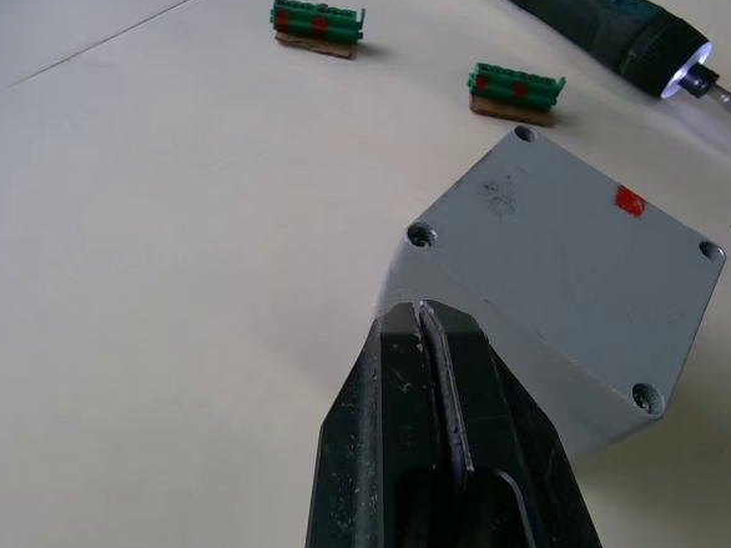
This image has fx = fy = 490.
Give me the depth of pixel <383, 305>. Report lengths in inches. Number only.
5.2
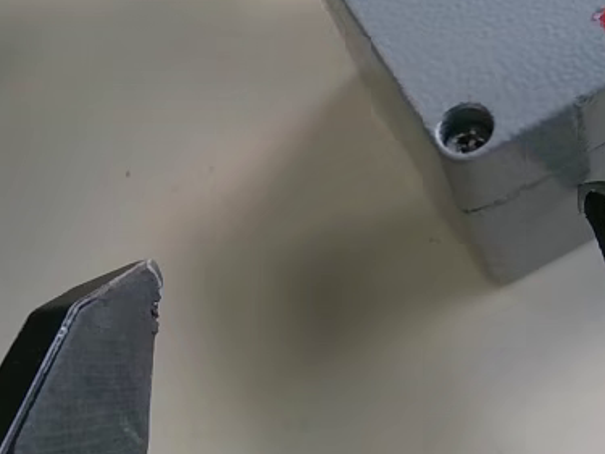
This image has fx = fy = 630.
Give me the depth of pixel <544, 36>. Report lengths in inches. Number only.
3.5
